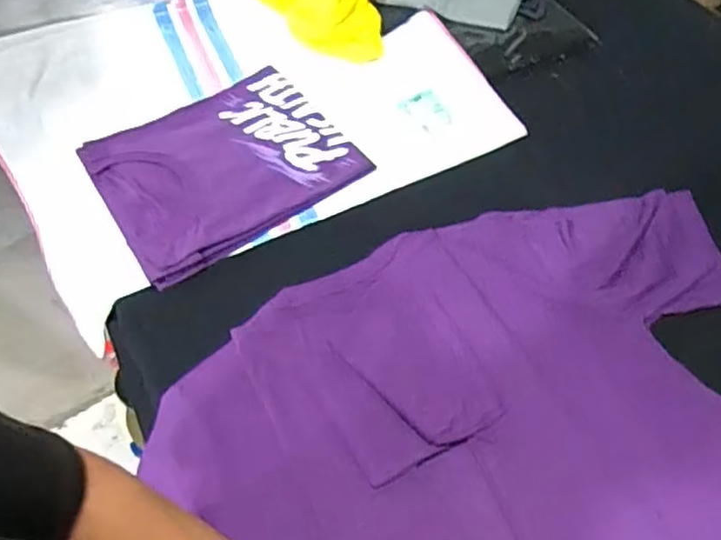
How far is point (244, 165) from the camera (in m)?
0.849
